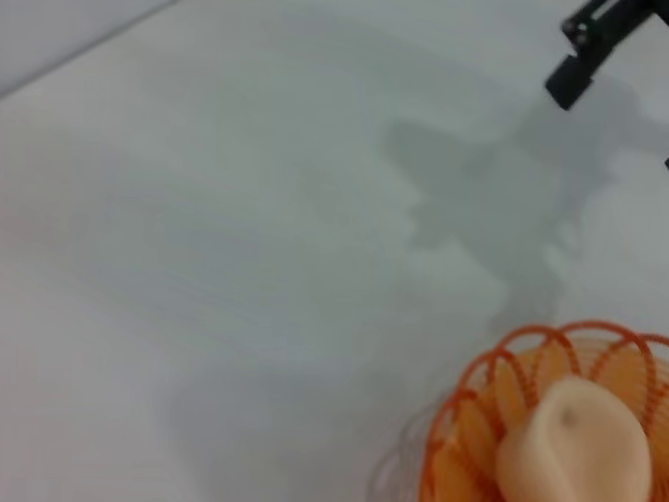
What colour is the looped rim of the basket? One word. Orange
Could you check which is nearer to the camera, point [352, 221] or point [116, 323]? Point [116, 323]
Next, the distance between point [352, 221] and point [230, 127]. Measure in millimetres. About 103 millimetres
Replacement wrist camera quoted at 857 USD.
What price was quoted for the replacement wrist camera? The replacement wrist camera was quoted at 857 USD.
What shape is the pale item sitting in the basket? Rounded, with a pinched top
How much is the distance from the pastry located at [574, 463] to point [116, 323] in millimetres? About 206 millimetres
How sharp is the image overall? Soft and somewhat blurry
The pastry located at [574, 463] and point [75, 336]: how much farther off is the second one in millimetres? About 54 millimetres
